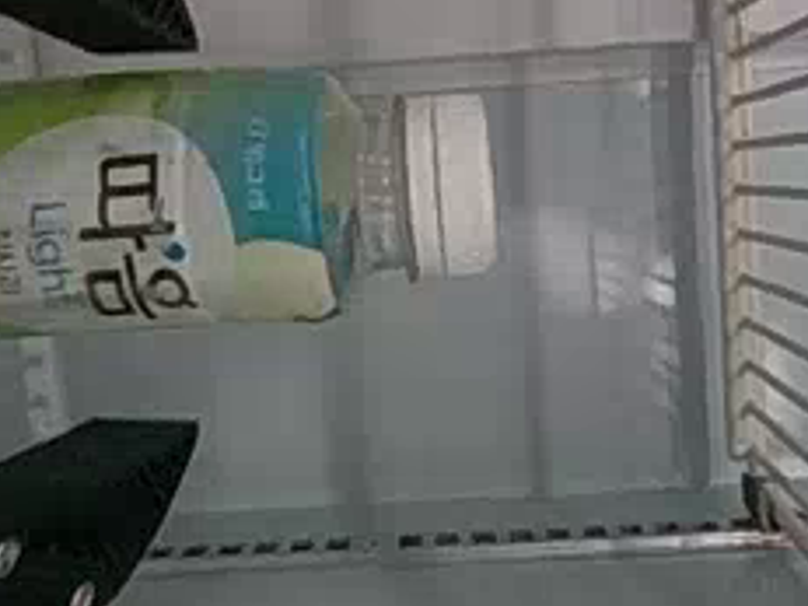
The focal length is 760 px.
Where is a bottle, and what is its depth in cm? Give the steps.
Position in the image: (166, 197)
Endpoints: (147, 76), (164, 328)
Size in pixels = sqrt((164 - 147)^2 + (328 - 76)^2) = 253 px
Real size: about 5.2 cm
Distance from the camera = focal length * real size / size in pixels = 760 * 5.2 / 253 = 15.6 cm
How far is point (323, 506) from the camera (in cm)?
34.0
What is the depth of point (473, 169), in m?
0.153
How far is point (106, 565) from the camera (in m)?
0.138
